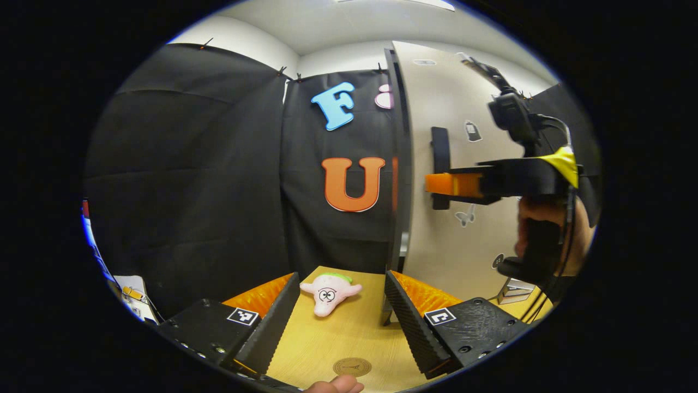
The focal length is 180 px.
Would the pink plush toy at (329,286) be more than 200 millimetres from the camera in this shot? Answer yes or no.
yes
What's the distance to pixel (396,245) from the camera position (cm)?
32.5
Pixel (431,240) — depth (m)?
0.238
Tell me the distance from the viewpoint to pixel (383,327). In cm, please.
38.9
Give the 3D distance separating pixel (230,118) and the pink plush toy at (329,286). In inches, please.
32.2
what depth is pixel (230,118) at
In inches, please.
20.6
